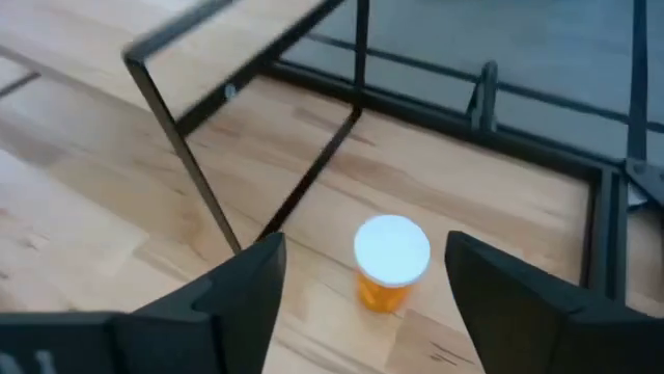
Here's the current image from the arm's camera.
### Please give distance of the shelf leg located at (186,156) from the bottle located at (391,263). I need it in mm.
124mm.

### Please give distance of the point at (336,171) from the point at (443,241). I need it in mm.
115mm.

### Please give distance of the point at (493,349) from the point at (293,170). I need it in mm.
263mm.

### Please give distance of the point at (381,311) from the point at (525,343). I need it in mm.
178mm.

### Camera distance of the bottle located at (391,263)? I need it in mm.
193mm.

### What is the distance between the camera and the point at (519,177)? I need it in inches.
12.2in.

